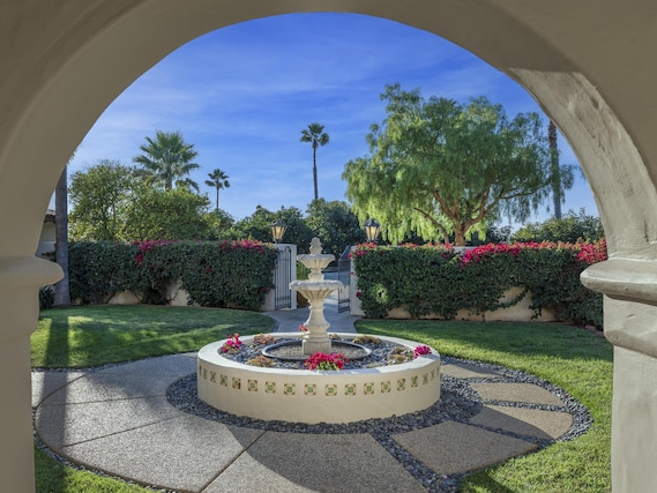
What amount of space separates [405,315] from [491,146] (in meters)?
10.1

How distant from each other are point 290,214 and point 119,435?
33.2 m

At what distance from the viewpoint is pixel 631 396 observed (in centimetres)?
173

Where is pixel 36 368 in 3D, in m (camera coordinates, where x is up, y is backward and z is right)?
(-1.86, -7.76, -4.44)

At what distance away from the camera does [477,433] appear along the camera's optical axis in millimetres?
5111

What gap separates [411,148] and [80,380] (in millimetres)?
18051

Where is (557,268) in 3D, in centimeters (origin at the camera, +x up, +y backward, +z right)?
(-55, -1302, 571)

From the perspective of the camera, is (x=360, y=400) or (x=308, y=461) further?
(x=360, y=400)

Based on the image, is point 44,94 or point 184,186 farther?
point 184,186

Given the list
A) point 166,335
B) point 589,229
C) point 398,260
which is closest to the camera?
point 166,335

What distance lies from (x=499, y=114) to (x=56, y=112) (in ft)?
75.4

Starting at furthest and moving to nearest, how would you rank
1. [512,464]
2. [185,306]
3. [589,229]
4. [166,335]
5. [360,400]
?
1. [589,229]
2. [185,306]
3. [166,335]
4. [360,400]
5. [512,464]

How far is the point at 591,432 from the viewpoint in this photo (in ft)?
16.9

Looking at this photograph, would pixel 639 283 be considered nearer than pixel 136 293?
Yes

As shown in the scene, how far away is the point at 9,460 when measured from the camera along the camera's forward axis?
69.0 inches

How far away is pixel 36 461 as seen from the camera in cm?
432

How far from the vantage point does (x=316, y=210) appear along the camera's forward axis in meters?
42.1

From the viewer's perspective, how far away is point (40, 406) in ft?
19.3

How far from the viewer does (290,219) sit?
36.8 metres

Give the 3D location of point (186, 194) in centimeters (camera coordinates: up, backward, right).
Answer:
(242, -2400, -664)

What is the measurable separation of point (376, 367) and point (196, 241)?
475 inches

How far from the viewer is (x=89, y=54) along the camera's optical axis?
5.17ft

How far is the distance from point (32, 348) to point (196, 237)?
1534cm
